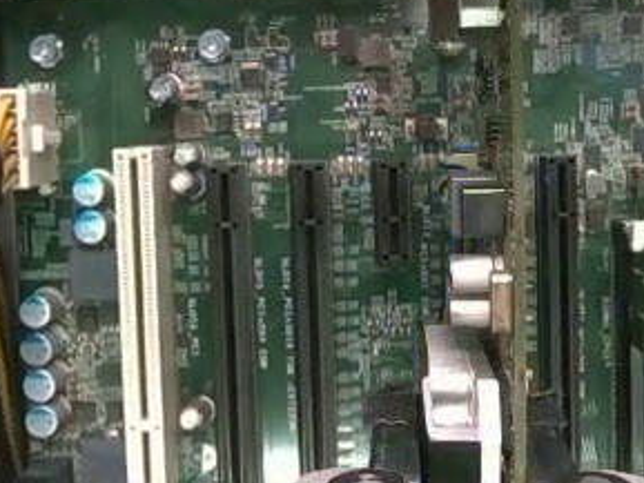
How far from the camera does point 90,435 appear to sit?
23.3cm

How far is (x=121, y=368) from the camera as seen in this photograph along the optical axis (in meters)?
0.232

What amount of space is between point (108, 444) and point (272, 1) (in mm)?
119

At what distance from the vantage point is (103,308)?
23.0cm

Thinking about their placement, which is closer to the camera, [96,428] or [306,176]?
[306,176]

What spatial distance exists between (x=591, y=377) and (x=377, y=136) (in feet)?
0.270

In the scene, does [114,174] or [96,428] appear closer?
[114,174]

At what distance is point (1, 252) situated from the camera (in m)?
0.214

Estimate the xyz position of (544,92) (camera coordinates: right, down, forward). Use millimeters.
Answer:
(56, -38, 215)

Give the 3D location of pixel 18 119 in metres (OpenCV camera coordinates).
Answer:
(-0.068, -0.028, 0.202)

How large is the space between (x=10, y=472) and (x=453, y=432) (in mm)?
148

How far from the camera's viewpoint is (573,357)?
220 millimetres

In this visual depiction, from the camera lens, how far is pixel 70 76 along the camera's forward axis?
224 millimetres

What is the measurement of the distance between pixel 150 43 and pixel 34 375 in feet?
0.284

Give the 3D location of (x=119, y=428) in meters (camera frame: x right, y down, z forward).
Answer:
(-0.051, 0.047, 0.234)

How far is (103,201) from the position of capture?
8.68 inches

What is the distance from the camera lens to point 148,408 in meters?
0.220

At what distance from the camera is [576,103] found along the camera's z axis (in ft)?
0.705

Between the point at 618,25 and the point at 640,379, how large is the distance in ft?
0.287
